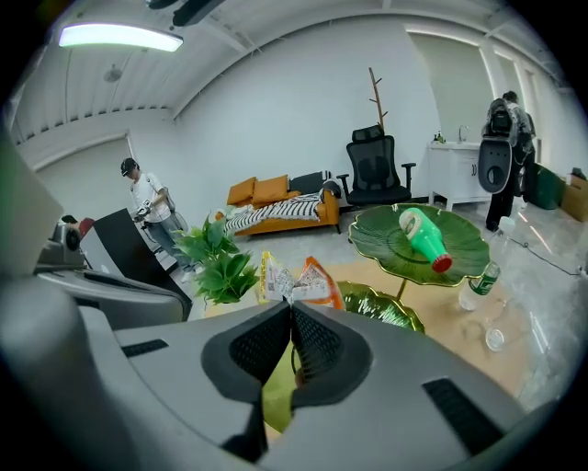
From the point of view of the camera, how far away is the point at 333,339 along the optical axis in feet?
0.201

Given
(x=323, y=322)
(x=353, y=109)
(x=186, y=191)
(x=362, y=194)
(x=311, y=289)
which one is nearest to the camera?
(x=323, y=322)

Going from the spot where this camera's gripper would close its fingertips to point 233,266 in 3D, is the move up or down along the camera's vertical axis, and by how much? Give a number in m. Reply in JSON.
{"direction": "down", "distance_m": 0.027}

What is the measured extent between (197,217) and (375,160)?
3.094 meters

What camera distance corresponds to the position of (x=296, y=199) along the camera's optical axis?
1.734 metres

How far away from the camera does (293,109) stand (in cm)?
147.0

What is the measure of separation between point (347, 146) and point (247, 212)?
1615 mm

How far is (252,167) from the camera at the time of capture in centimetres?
204.7

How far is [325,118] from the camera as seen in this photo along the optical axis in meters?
1.427

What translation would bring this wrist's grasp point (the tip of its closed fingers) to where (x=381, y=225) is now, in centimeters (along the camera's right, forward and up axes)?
(13.0, 6.5, 6.4)

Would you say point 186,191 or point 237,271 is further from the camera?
point 186,191

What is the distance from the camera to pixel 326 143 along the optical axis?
5.224 ft

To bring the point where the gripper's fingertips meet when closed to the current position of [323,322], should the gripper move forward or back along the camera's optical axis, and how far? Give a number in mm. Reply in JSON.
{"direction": "back", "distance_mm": 36}

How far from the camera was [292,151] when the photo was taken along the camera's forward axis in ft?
5.807

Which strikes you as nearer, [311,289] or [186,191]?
[311,289]

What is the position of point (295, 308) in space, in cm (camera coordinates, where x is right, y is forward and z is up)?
(0.2, 9.6, -5.6)

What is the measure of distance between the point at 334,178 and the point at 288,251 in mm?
1166

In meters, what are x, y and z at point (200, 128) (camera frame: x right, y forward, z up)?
(-1.670, 1.872, 1.912)

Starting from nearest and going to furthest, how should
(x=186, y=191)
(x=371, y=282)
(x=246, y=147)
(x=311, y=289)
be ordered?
(x=311, y=289)
(x=371, y=282)
(x=246, y=147)
(x=186, y=191)

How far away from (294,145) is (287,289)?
2.041 metres

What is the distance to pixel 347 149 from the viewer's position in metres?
1.385

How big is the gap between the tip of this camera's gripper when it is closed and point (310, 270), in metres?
0.036

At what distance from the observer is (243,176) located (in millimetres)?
2155

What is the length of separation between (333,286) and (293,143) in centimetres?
204.4

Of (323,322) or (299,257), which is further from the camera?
(299,257)

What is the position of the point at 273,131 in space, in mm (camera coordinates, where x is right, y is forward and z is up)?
(-275, 1687, 1450)

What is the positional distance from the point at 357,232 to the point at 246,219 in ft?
5.814
